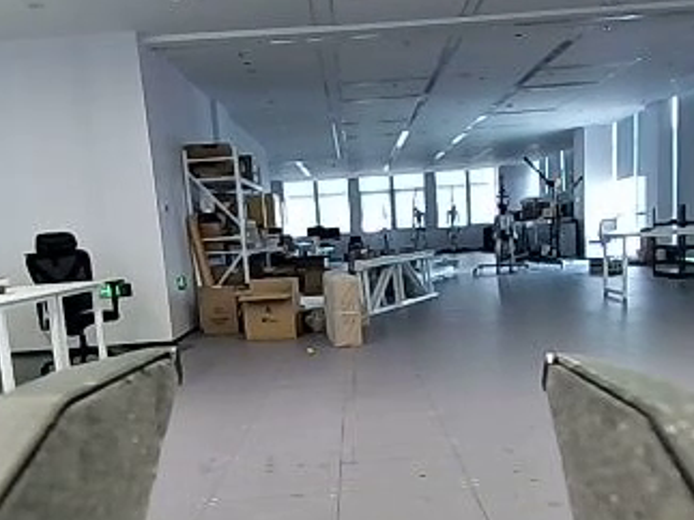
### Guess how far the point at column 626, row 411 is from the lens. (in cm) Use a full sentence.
The point at column 626, row 411 lies at roughly 7 centimetres from the camera.

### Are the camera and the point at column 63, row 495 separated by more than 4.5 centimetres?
yes

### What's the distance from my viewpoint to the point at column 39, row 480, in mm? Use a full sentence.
The distance between the lens and the point at column 39, row 480 is 64 millimetres.

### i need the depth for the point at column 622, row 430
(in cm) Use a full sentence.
The point at column 622, row 430 has a depth from the camera of 7 centimetres.

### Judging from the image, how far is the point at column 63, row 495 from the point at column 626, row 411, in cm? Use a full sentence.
Taking depth into account, the point at column 63, row 495 and the point at column 626, row 411 are 6 centimetres apart.

